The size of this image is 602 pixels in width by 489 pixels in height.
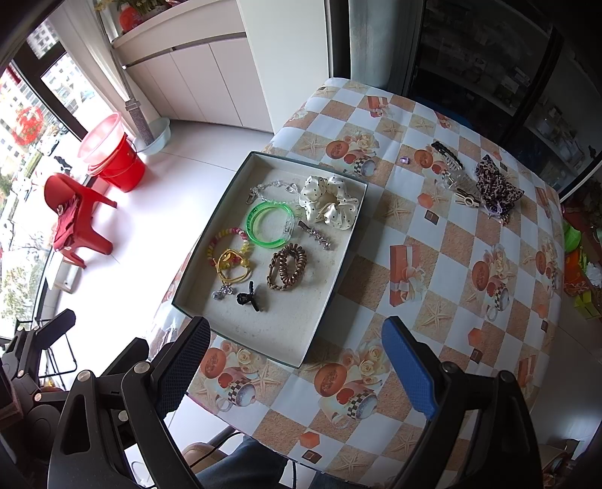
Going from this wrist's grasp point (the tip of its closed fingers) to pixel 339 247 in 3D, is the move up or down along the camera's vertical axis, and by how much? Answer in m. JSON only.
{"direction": "up", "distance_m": 0.051}

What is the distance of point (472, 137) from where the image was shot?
390 millimetres

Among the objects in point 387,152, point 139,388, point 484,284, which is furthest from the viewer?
point 387,152

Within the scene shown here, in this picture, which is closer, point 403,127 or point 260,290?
point 260,290

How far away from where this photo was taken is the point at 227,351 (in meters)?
0.32

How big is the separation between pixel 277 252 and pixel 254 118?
0.98 metres

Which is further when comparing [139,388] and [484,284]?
[484,284]

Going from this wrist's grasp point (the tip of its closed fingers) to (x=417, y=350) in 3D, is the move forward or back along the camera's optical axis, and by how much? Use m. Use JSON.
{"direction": "back", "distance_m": 0.046}

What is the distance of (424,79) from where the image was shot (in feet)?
2.05

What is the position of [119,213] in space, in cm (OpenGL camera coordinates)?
(-114.3, 28.1, -117.9)

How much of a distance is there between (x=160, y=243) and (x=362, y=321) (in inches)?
43.62

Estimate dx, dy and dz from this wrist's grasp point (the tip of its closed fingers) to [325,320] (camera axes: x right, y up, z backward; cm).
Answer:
(4.3, -5.4, -19.1)

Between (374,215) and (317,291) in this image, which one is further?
(374,215)

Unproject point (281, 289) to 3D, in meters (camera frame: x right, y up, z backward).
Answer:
(-0.019, -0.046, -0.328)

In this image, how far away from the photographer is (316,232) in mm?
345

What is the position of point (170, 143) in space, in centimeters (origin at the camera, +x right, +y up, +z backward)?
(-85.8, 78.1, -129.1)

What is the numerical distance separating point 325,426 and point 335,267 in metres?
0.24

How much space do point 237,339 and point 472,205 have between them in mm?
472

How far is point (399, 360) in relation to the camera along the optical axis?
0.09 meters

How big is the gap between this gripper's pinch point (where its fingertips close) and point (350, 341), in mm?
210

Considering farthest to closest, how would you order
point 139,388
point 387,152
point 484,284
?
1. point 387,152
2. point 484,284
3. point 139,388

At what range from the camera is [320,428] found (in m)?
0.27

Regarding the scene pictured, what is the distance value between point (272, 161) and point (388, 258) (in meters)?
0.25

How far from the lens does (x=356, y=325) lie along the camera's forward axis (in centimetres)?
31.2

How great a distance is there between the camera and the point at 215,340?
32.7 cm

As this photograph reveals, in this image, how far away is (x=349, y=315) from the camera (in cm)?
31.8

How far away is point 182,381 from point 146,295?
1.16m
